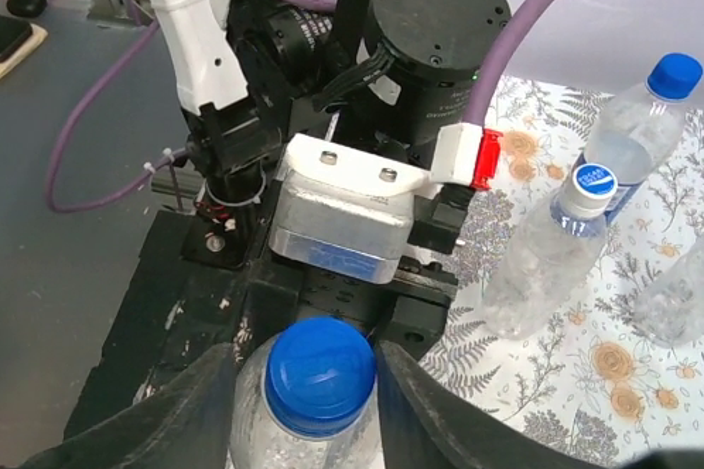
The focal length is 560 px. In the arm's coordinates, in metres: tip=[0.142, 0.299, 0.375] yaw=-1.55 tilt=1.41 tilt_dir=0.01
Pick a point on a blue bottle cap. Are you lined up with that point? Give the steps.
Blue bottle cap: pixel (321, 366)
Going straight down, the gripper lands at: (306, 355)
Offset right in the picture ≈ 0.004 m
Offset up in the picture ≈ -0.003 m
Picture right, in the arm's axes = (cos(yaw), sin(yaw)) = (cos(-1.55), sin(-1.55)) = (0.021, -1.000)
Picture up, in the arm's axes = (-sin(yaw), cos(yaw)) = (1.000, 0.021)
Move = offset right * picture right + offset up * picture up = 0.004 * (0.021, -1.000) + (-0.003) * (1.000, 0.021) = (-0.003, -0.004) m
Target = tip + move = (0.142, 0.299) + (-0.003, -0.004) = (0.139, 0.295) m
Distance to move = sqrt((-0.003)^2 + (-0.004)^2) = 0.005 m
Lined up (within 0.02 m)? 0.005 < 0.02, so yes
